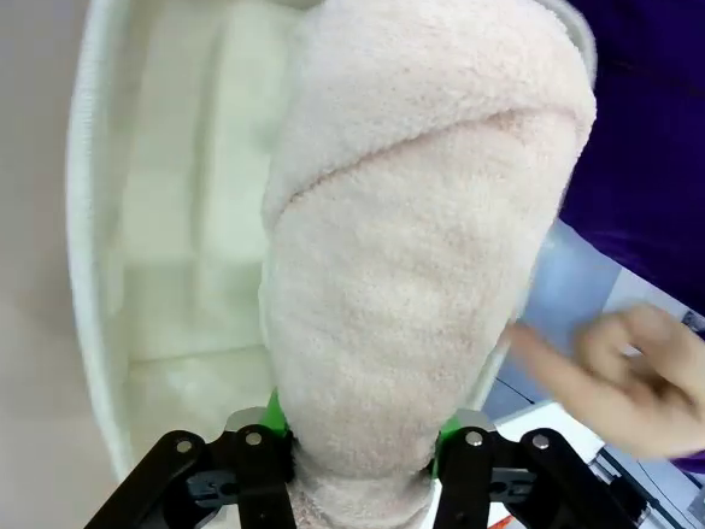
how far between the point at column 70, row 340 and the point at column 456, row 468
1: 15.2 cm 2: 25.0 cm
2
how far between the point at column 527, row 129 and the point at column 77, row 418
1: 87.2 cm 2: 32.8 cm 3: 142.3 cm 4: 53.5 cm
2
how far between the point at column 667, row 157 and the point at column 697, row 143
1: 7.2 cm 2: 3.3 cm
2
